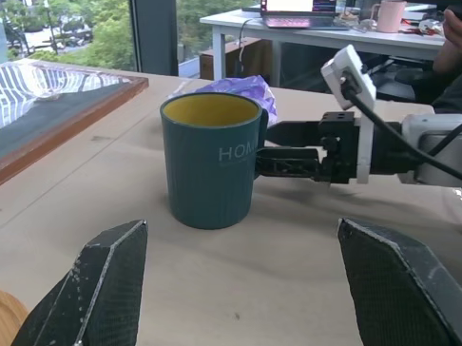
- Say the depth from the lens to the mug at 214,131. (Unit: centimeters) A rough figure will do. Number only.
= 27
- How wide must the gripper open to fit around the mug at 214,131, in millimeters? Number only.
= 72
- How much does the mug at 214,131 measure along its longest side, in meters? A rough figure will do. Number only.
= 0.12
